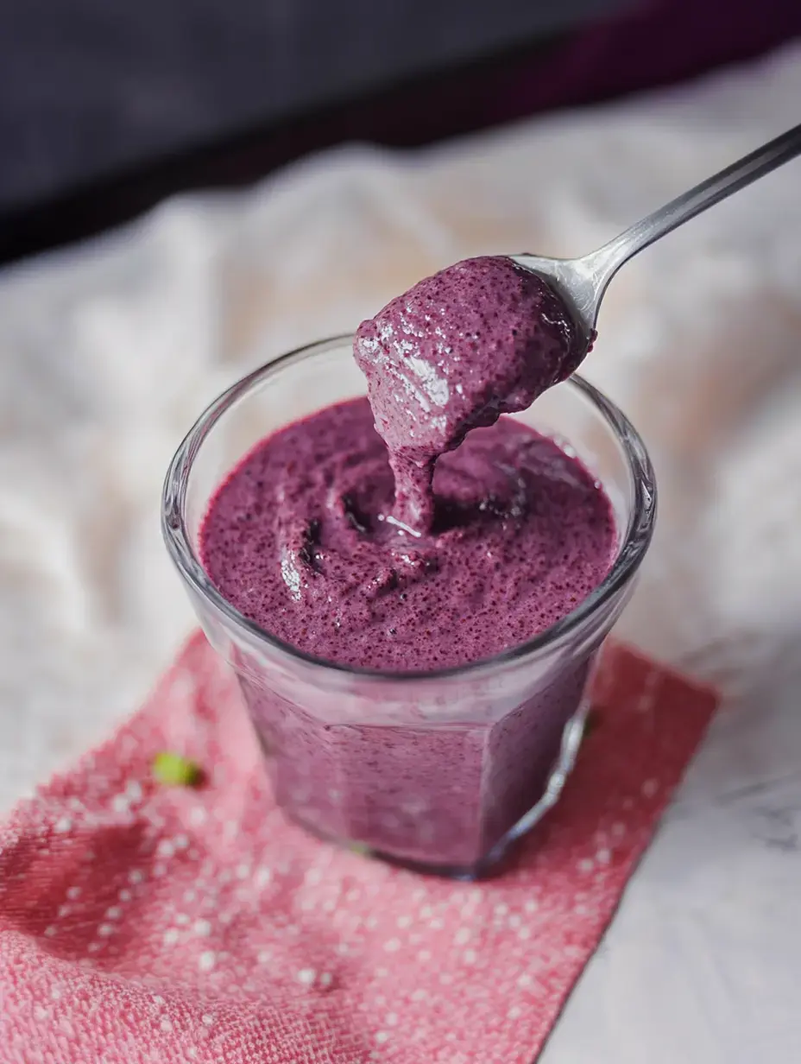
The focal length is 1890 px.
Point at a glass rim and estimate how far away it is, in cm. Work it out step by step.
Position in the image: (324, 665)
Endpoints: (161, 516), (646, 546)
Size in the image = √((646 − 161)² + (546 − 516)²) = 486 px
Real size ≈ 8.2 cm
Depth = focal length × real size / size in the image = 1890 × 8.2 / 486 = 31.9 cm
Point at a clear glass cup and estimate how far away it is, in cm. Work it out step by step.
Position in the image: (408, 724)
Endpoints: (289, 357), (494, 860)
Size in the image = √((494 − 289)² + (860 − 357)²) = 543 px
Real size ≈ 9.5 cm
Depth = focal length × real size / size in the image = 1890 × 9.5 / 543 = 33.1 cm
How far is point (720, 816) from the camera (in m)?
0.353
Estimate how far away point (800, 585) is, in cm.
38.9
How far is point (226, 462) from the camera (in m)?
0.342
